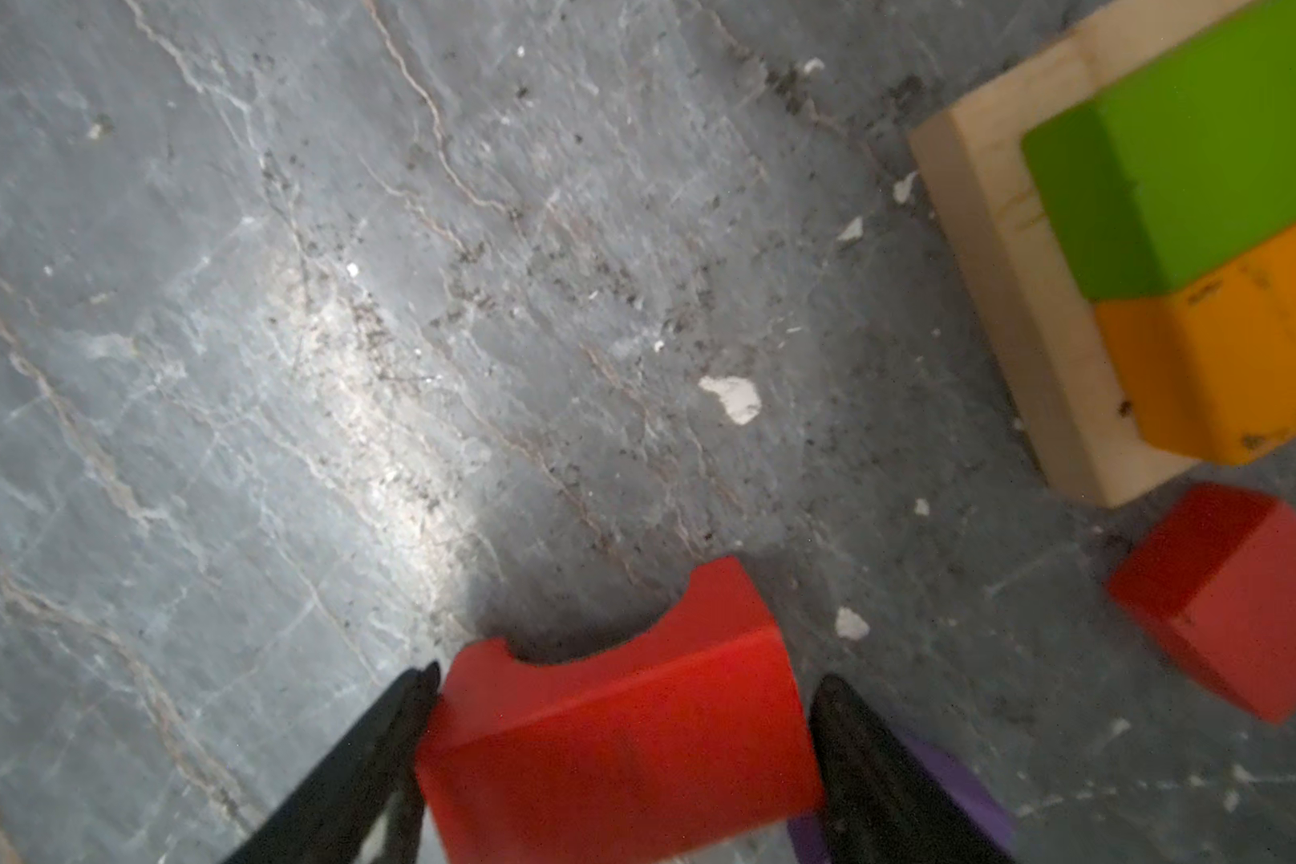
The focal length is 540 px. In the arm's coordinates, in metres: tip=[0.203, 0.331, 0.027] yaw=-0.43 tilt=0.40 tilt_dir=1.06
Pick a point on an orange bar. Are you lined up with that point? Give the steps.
Orange bar: pixel (1244, 356)
Spot straight below the gripper: (618, 699)
Error right in the image: about 0.095 m
Error up in the image: about 0.057 m
Image right, in the arm's axes = (cos(yaw), sin(yaw)) = (cos(-0.43), sin(-0.43)) = (0.909, -0.417)
Image up, in the arm's axes = (-sin(yaw), cos(yaw)) = (0.417, 0.909)
Move = error right * image right + error up * image up = 0.095 * (0.909, -0.417) + 0.057 * (0.417, 0.909) = (0.110, 0.012) m
Target = tip + move = (0.203, 0.331) + (0.110, 0.012) = (0.313, 0.343) m
Distance to move = sqrt(0.110^2 + 0.012^2) = 0.111 m
Lined up (within 0.02 m)? 0.111 >= 0.02, so no
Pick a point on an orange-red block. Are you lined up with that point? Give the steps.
Orange-red block: pixel (613, 760)
Spot straight below the gripper: (618, 699)
Error right in the image: about -0.001 m
Error up in the image: about 0.000 m
Image right, in the arm's axes = (cos(yaw), sin(yaw)) = (cos(-0.43), sin(-0.43)) = (0.909, -0.417)
Image up, in the arm's axes = (-sin(yaw), cos(yaw)) = (0.417, 0.909)
Move = error right * image right + error up * image up = -0.001 * (0.909, -0.417) + 0.000 * (0.417, 0.909) = (-0.001, 0.000) m
Target = tip + move = (0.203, 0.331) + (-0.001, 0.000) = (0.202, 0.331) m
Distance to move = sqrt((-0.001)^2 + 0.000^2) = 0.001 m
Lined up (within 0.02 m)? 0.001 < 0.02, so yes
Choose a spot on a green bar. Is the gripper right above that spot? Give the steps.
Green bar: pixel (1200, 179)
Spot straight below the gripper: (618, 699)
Error right in the image: about 0.085 m
Error up in the image: about 0.081 m
Image right, in the arm's axes = (cos(yaw), sin(yaw)) = (cos(-0.43), sin(-0.43)) = (0.909, -0.417)
Image up, in the arm's axes = (-sin(yaw), cos(yaw)) = (0.417, 0.909)
Move = error right * image right + error up * image up = 0.085 * (0.909, -0.417) + 0.081 * (0.417, 0.909) = (0.111, 0.038) m
Target = tip + move = (0.203, 0.331) + (0.111, 0.038) = (0.314, 0.369) m
Distance to move = sqrt(0.111^2 + 0.038^2) = 0.117 m
Lined up (within 0.02 m)? 0.117 >= 0.02, so no
